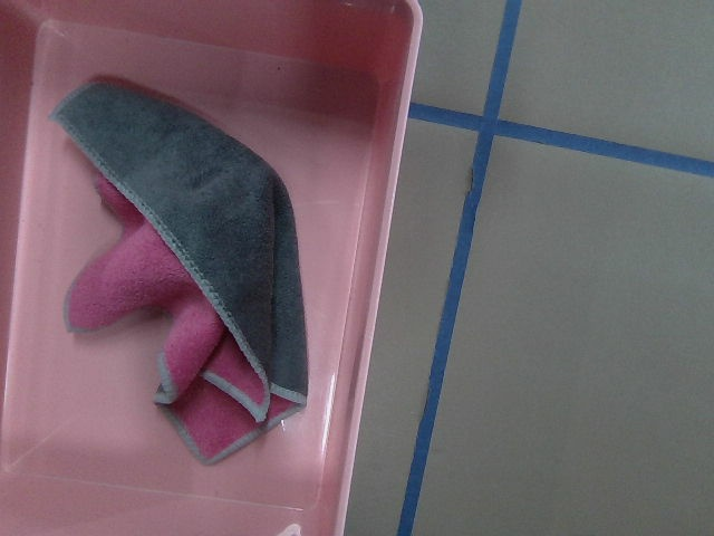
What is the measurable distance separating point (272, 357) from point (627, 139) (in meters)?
0.279

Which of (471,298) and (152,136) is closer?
(152,136)

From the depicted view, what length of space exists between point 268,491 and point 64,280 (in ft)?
0.658

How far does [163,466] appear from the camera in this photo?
35.8cm

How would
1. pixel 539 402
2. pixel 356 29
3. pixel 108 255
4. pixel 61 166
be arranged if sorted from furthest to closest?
1. pixel 539 402
2. pixel 61 166
3. pixel 108 255
4. pixel 356 29

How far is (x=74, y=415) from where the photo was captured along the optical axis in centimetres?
35.2

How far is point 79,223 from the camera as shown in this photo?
1.119 feet

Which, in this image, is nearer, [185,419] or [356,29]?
[356,29]

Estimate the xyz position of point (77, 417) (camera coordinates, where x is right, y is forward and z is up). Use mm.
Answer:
(-192, 352, -103)

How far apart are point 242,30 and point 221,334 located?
7.18 inches

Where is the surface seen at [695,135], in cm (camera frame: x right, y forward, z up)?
(23.0, 35.0, 8.9)

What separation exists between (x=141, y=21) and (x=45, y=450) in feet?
0.954

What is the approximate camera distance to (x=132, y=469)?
14.07 inches

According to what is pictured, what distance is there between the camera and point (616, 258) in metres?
0.357

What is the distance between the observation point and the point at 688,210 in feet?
1.165

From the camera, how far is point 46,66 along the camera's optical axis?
1.084 feet

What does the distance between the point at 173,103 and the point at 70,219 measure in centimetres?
10.2

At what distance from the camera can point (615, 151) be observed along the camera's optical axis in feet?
1.146

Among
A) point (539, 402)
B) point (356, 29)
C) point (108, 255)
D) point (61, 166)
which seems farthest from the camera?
point (539, 402)

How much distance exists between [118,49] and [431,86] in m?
0.204

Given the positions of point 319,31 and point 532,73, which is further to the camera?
point 532,73

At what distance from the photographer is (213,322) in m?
0.306

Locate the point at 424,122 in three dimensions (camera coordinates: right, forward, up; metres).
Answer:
(0.044, 0.343, 0.096)
